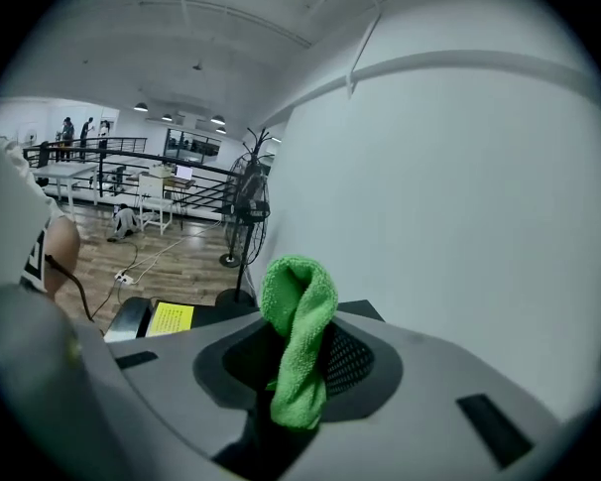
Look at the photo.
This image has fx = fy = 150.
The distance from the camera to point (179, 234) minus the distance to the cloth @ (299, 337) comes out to 194.5 centimeters.
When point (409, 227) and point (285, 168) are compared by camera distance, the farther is point (285, 168).
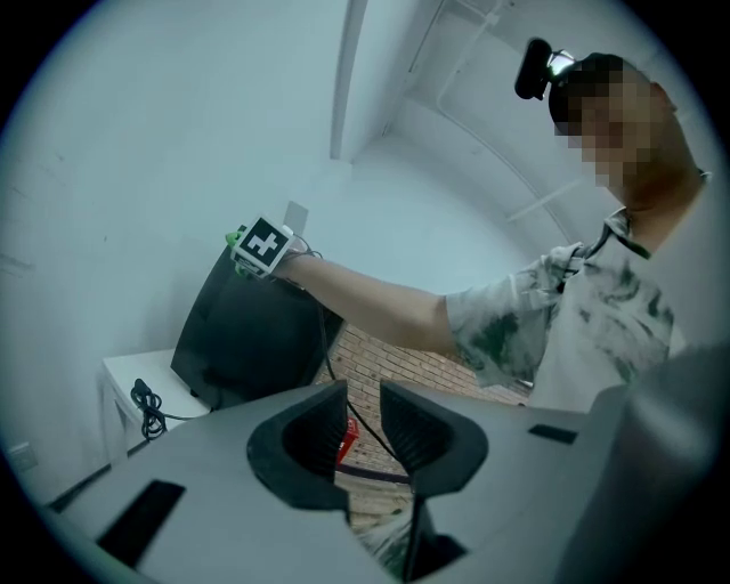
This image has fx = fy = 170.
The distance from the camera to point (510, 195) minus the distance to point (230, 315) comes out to 112.1 centimeters.
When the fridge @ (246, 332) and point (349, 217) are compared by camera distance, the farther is point (349, 217).
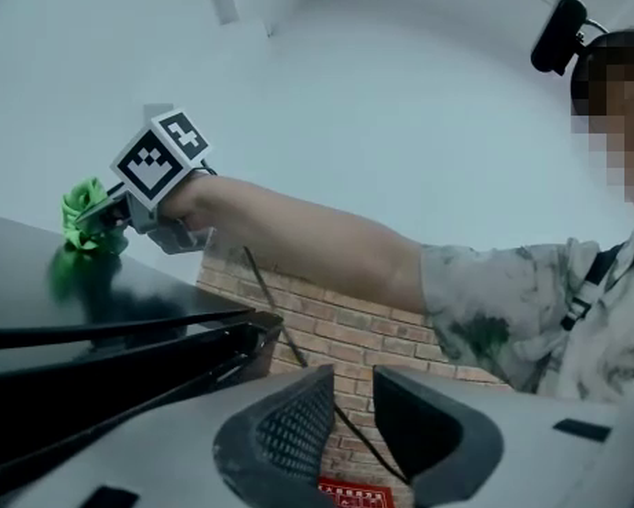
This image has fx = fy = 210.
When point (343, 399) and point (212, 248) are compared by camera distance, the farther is point (212, 248).
